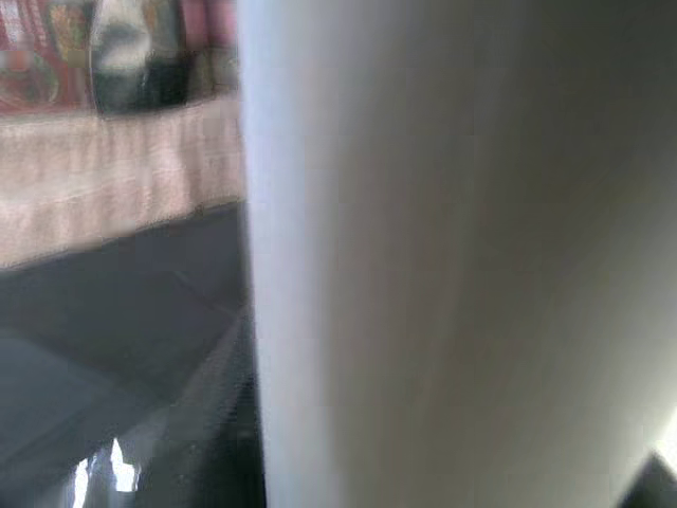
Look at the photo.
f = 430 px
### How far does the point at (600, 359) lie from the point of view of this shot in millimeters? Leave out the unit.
62

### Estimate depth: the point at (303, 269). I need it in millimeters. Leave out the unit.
71

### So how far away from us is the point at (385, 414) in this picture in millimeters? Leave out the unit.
70

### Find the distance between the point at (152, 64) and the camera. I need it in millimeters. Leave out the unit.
806

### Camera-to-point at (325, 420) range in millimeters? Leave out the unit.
65

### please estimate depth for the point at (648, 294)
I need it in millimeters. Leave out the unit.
64

